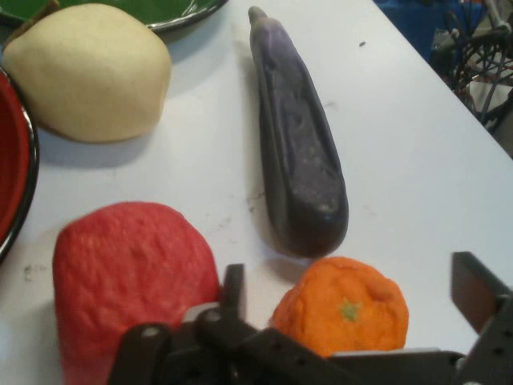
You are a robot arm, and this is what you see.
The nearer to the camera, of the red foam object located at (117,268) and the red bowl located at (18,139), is the red foam object.
